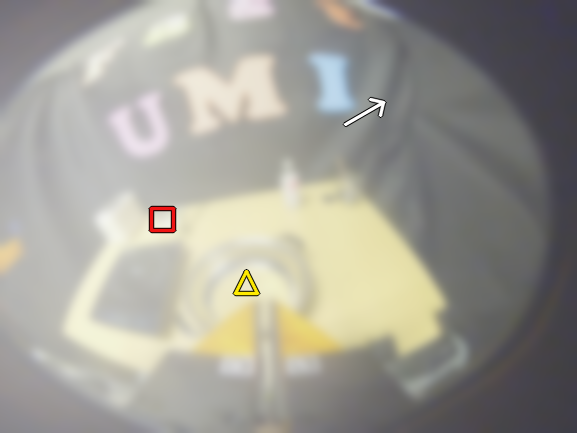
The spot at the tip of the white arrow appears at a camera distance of 23.3 inches.
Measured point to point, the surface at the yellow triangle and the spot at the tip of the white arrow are 34.9 inches apart.
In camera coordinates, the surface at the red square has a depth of 27.4 inches.
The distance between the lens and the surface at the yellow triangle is 16.8 inches.
